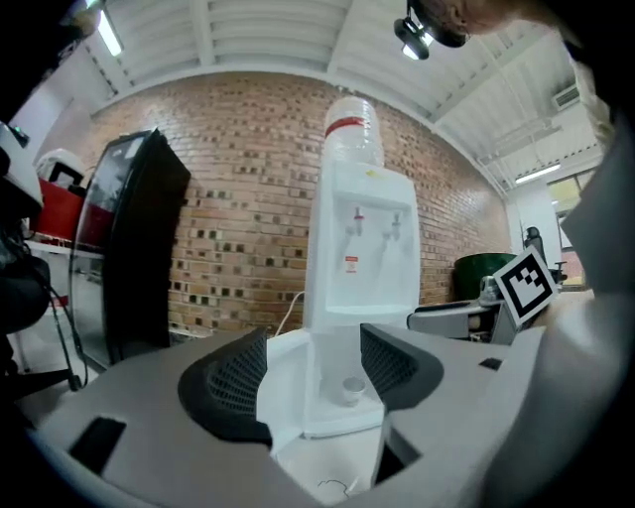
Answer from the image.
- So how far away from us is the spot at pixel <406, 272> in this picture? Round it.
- 38 centimetres
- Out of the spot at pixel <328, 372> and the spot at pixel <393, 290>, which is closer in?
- The spot at pixel <328, 372>
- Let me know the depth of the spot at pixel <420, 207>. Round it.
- 111 centimetres
